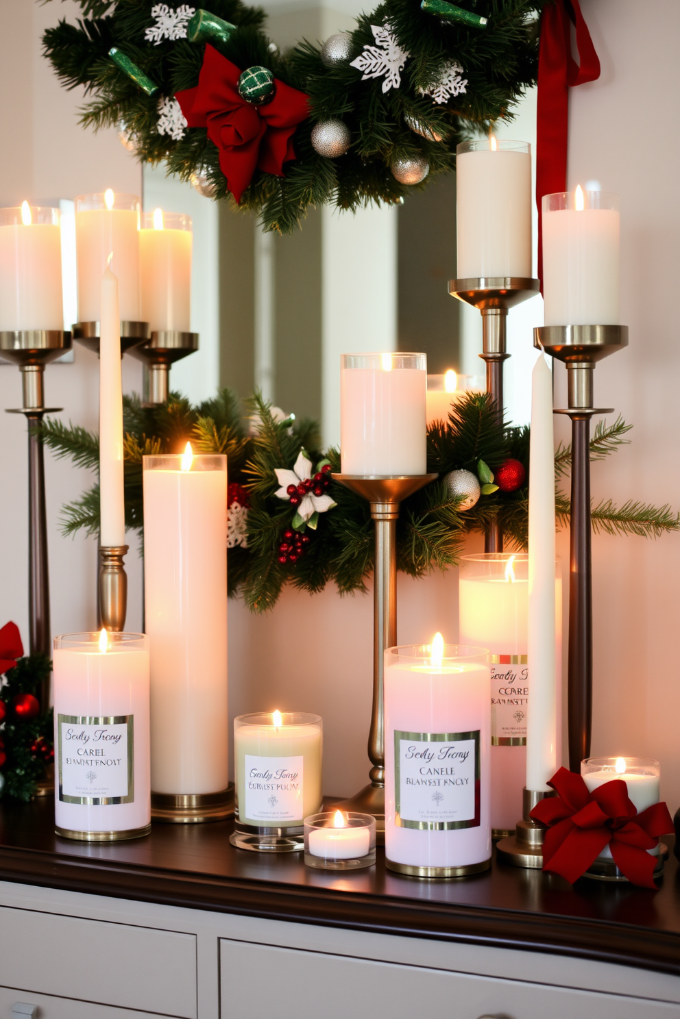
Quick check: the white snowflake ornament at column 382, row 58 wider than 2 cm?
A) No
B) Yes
B
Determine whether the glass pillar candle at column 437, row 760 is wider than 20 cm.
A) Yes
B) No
B
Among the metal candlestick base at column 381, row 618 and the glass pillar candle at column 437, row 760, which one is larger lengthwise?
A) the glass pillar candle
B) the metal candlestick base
B
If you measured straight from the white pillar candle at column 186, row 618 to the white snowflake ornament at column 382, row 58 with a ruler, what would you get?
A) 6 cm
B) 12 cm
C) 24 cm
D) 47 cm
D
